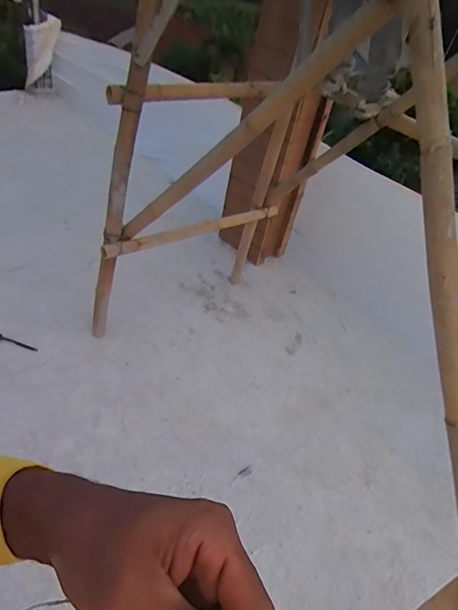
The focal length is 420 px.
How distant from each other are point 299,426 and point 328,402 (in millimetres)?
203

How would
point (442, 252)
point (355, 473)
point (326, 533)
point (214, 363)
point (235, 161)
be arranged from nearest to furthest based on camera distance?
point (442, 252) → point (326, 533) → point (355, 473) → point (214, 363) → point (235, 161)

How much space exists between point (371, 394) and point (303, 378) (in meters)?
0.316

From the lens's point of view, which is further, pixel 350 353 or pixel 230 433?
pixel 350 353

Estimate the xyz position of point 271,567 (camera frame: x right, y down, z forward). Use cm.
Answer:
(14.2, 87.9, 143.3)

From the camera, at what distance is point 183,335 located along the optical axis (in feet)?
6.995

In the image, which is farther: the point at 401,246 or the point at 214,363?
the point at 401,246

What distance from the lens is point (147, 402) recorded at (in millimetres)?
1870

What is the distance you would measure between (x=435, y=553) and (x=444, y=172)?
1444 mm

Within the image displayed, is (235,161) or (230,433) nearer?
(230,433)

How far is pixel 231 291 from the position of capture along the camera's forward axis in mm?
2439

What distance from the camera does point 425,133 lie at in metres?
0.742

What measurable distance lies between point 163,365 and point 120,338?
0.269 m

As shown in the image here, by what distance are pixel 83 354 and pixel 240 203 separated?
4.527 ft

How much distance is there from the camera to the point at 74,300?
2209 millimetres

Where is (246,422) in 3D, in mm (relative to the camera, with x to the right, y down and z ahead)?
(74, 502, 1821)

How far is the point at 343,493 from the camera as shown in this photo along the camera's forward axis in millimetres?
1692

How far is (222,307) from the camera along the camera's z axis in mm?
2340

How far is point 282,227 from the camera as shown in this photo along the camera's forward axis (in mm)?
2544

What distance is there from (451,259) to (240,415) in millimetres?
1261

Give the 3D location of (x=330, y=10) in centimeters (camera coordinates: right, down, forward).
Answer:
(38.4, -111.4, 158.7)

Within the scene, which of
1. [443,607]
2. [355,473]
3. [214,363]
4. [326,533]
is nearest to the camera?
[443,607]

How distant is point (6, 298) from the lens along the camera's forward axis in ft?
6.888
